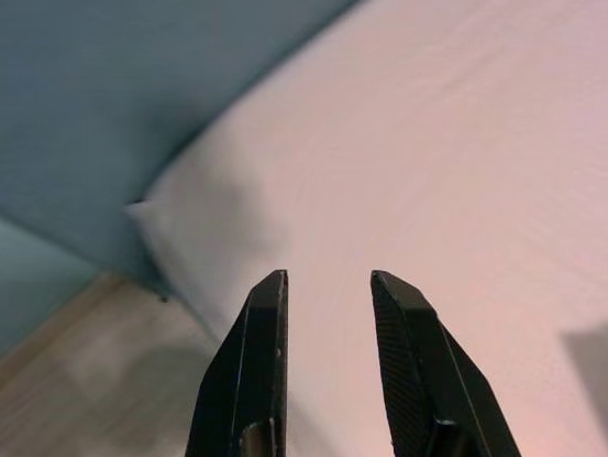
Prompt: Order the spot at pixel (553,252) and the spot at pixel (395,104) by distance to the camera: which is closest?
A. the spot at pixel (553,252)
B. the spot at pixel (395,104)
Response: A.

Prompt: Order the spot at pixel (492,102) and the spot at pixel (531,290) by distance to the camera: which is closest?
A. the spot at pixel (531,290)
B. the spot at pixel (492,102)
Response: A.

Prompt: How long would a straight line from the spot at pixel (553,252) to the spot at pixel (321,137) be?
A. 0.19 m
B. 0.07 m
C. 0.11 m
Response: A.

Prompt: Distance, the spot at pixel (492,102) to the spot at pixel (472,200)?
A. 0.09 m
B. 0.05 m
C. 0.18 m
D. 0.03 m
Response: A.

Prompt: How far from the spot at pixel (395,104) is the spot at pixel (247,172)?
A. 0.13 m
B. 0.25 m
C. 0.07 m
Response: A.

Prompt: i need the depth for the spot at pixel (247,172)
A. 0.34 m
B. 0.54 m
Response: A.

